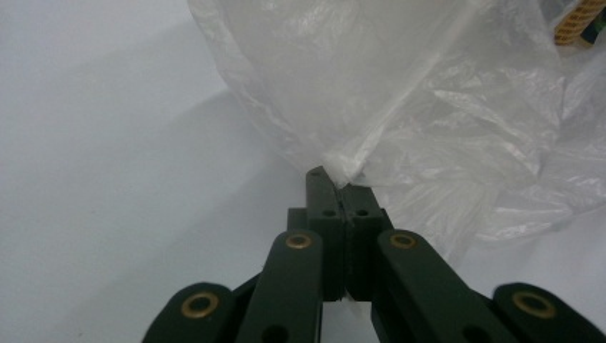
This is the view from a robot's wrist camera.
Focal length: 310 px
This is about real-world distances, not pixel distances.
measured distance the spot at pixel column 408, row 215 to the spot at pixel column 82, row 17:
0.210 metres
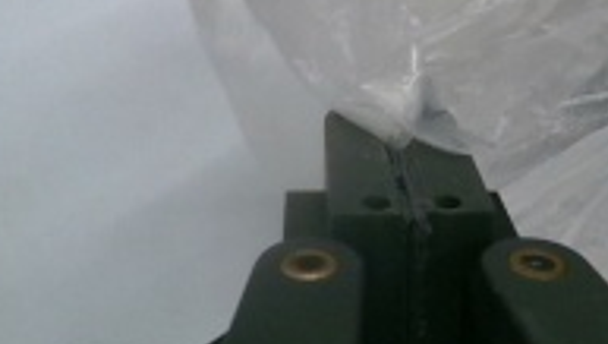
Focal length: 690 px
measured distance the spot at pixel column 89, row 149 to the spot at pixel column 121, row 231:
0.038 metres
